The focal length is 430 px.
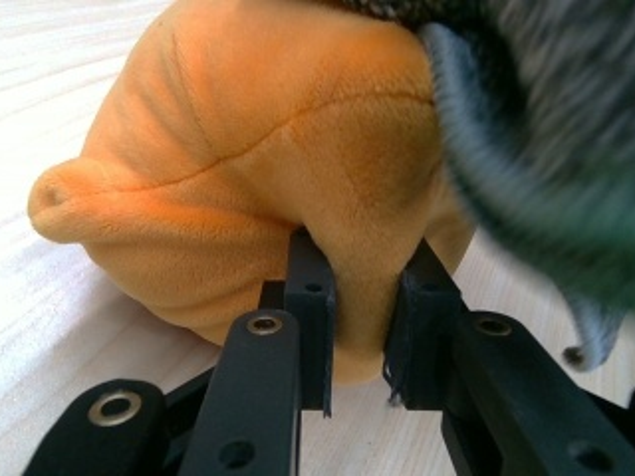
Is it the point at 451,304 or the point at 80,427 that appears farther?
the point at 451,304

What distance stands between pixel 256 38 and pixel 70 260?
0.359 feet

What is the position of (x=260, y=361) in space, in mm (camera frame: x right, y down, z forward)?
(-8, 18, 63)

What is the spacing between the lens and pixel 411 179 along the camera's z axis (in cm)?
7.7

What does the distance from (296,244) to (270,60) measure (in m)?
0.037

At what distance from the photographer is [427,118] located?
71mm

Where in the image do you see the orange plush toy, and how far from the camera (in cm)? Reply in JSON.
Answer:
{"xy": [243, 169], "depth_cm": 9.2}

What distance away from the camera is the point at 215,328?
12.0 centimetres

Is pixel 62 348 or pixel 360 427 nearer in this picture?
pixel 62 348

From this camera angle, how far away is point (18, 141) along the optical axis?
16.8 cm

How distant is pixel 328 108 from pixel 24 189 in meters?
0.138

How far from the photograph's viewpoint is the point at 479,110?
0.205 ft

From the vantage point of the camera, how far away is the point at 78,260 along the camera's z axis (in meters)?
0.149

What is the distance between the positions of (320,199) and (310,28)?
31 mm

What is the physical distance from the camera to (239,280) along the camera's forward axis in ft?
0.330

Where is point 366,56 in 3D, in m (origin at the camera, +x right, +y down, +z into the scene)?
(0.008, -0.030, 0.071)

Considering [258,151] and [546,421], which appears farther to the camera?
[258,151]

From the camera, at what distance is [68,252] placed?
15.0 centimetres
